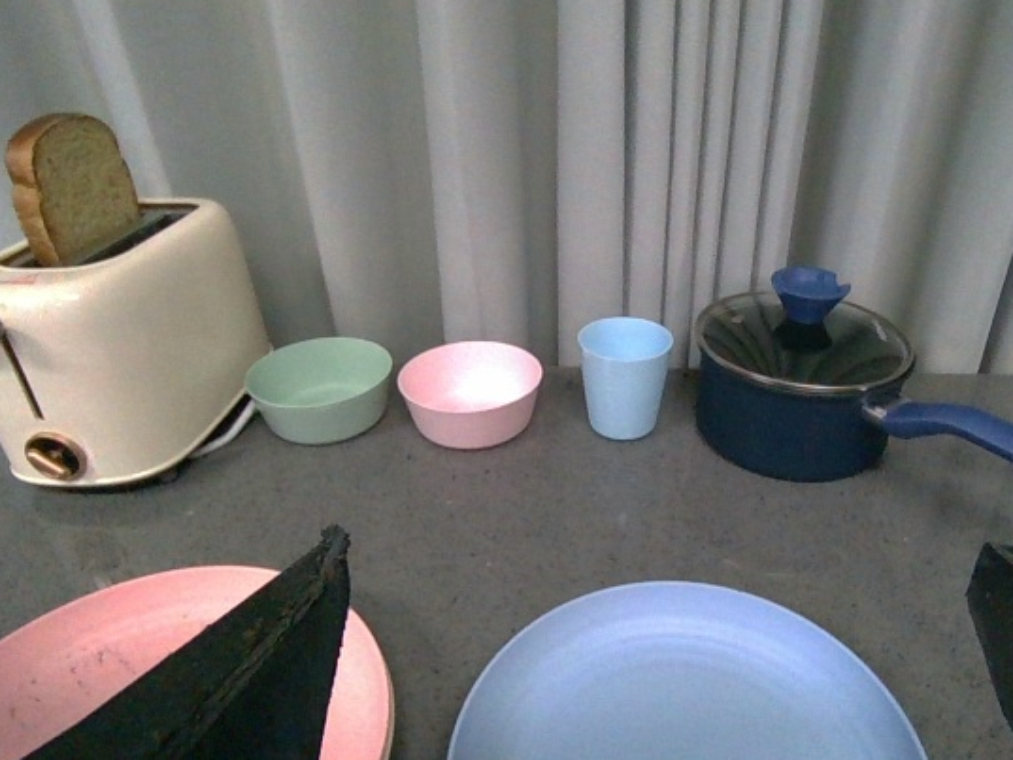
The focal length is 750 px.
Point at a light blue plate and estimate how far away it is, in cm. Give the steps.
Pixel: (689, 728)
Edge pixels: (461, 710), (902, 710)
Size in the image = 902 − 461 = 441 px
Actual size ≈ 21.7 cm
Distance = focal length × actual size / size in the image = 750 × 21.7 / 441 = 36.9 cm
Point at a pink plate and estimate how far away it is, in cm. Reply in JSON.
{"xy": [102, 659], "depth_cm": 40.0}
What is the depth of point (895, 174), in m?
0.624
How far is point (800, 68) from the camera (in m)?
0.574
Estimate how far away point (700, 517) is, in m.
0.537
